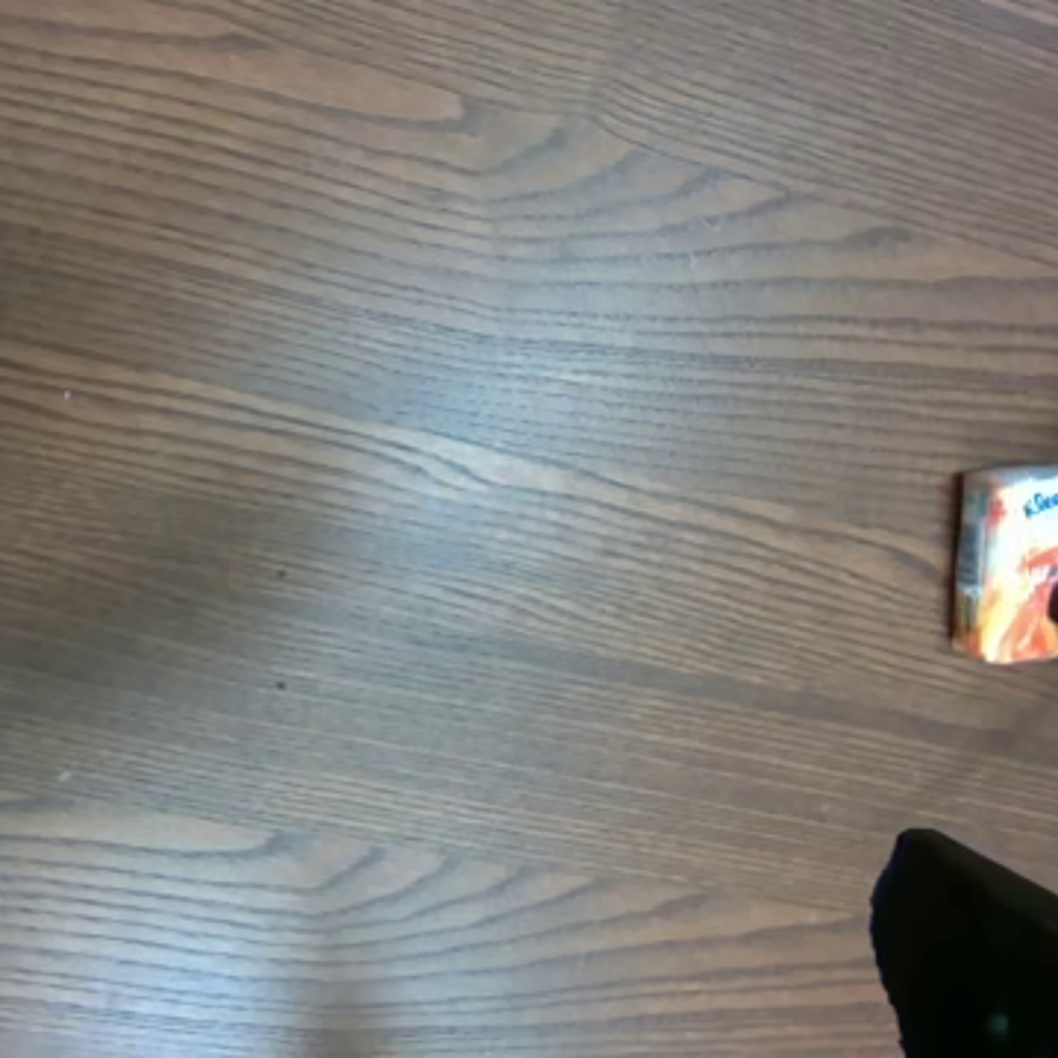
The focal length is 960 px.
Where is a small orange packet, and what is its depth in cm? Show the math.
Pixel: (1035, 509)
Opposite edges: (1028, 661), (1035, 467)
Size in pixels = sqrt((1035 - 1028)^2 + (661 - 467)^2) = 194 px
True size ≈ 7.9 cm
Depth = focal length * true size / size in pixels = 960 * 7.9 / 194 = 39.1 cm
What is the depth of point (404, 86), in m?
0.342
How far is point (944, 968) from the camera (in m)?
0.083
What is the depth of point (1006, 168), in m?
0.379
